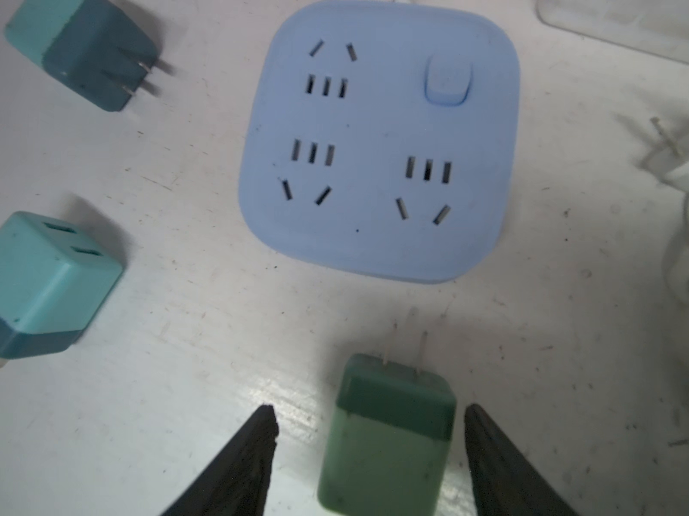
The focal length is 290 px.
Question: Which way, up or down in the image, would the blue square socket at pixel x=377, y=143 have to slide to end up at the green plug at pixel x=386, y=437?
Answer: down

Question: moving the gripper 9 cm forward: do the fingertips end up past the blue square socket at pixel x=377, y=143?
Answer: Yep

